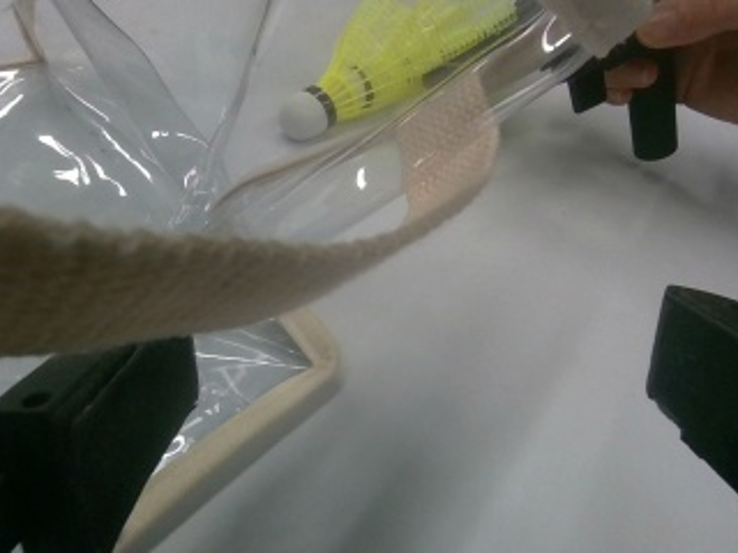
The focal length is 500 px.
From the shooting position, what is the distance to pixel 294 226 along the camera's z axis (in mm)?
213

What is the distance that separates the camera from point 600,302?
0.220 m

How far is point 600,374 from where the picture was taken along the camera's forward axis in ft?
0.635

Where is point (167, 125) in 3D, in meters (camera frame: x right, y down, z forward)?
(-0.101, -0.076, 0.251)

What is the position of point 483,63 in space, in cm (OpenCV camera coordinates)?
(2.5, -4.7, 11.1)

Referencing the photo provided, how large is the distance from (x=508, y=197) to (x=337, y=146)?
9.3 centimetres

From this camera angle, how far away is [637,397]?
0.189 m

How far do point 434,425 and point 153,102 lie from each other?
8.54 inches

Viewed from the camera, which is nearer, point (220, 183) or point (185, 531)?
point (185, 531)

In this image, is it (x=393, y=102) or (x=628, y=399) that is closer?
(x=628, y=399)

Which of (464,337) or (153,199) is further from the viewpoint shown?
(153,199)

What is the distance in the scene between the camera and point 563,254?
0.780 feet

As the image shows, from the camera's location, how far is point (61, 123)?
236 mm

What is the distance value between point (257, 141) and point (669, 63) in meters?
0.219

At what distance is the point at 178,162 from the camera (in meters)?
0.233

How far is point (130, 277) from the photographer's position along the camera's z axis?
0.131ft

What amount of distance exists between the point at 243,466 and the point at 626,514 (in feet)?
0.395
